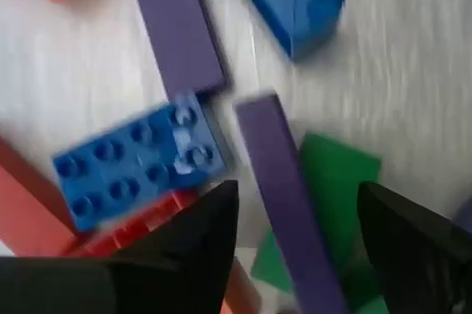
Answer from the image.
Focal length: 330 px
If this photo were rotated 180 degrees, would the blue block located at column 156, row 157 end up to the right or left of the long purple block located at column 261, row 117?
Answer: right
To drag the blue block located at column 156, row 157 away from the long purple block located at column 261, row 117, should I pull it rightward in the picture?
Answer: no
